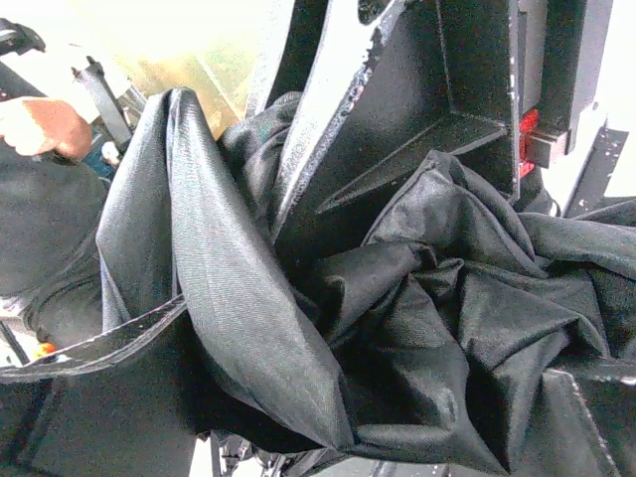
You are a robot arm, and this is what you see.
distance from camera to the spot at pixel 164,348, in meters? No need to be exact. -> ~0.10 meters.
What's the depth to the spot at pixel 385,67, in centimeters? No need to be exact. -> ~9 centimeters.
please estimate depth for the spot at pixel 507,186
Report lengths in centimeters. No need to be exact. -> ~12 centimeters.
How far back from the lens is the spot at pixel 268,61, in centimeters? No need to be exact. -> ~11 centimeters.
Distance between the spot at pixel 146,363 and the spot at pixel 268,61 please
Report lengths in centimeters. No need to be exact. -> ~9 centimeters.
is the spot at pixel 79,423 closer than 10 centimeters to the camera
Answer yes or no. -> Yes.
